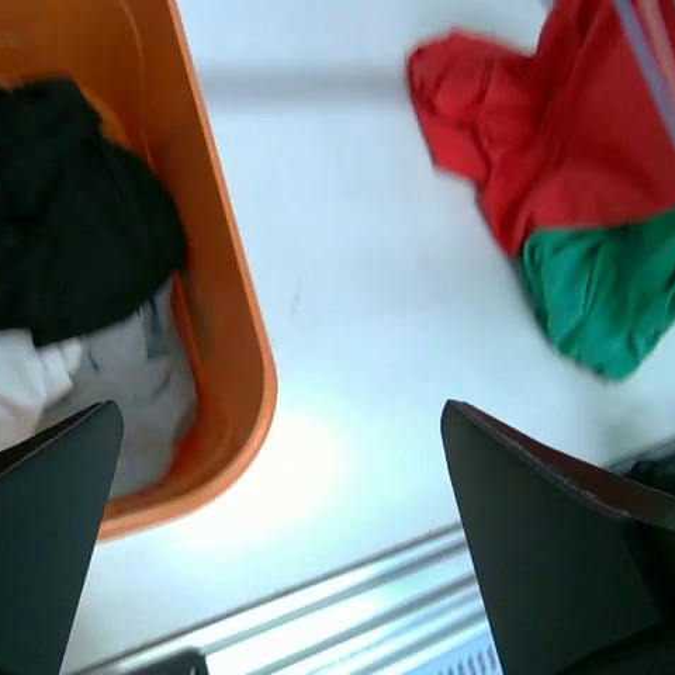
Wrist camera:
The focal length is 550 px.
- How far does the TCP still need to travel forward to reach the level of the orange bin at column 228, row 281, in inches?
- 6.2 in.
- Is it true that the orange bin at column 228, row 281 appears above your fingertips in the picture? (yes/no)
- Yes.
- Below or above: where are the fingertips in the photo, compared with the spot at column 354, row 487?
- Above.
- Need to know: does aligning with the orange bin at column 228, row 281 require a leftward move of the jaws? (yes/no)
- Yes.
